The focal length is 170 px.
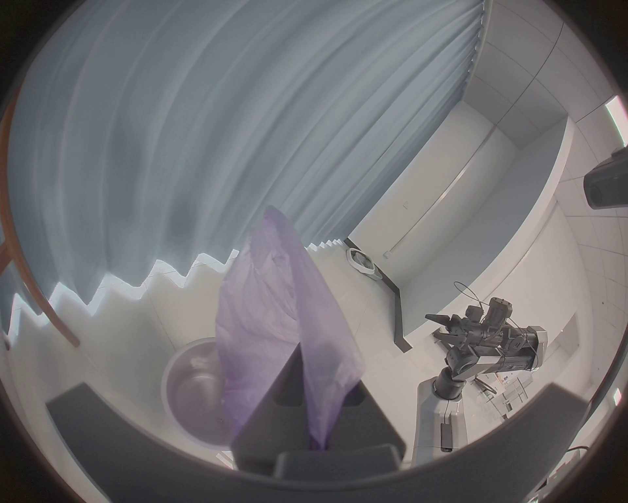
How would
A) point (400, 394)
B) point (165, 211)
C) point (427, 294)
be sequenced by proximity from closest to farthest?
1. point (165, 211)
2. point (400, 394)
3. point (427, 294)

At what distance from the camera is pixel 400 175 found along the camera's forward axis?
6.341ft

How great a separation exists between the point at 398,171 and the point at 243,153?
186.3cm

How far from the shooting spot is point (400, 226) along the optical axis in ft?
6.73

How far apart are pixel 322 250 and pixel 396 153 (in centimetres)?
115.7

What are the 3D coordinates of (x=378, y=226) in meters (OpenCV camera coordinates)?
(0.871, -0.347, 2.182)

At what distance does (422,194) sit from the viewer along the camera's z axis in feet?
6.12

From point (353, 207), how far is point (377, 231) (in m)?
0.82

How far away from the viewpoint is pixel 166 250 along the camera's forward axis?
50.8 cm

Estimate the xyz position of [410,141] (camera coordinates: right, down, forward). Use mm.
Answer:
(908, -1033, 1276)

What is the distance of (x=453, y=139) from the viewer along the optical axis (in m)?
1.53

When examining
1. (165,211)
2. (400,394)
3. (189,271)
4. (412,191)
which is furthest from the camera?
(412,191)

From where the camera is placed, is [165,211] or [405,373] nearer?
[165,211]

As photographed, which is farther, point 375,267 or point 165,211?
point 375,267

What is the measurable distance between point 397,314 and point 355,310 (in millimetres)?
677

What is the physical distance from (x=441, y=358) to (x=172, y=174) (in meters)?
2.75

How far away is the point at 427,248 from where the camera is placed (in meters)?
1.92

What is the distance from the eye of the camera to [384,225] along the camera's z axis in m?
2.14

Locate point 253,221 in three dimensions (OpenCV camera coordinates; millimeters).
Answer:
(-294, -150, 804)

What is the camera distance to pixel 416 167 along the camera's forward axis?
72.03 inches

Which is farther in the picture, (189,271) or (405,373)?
(405,373)

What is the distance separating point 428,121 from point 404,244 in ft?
4.80

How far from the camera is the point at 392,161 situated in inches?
54.46
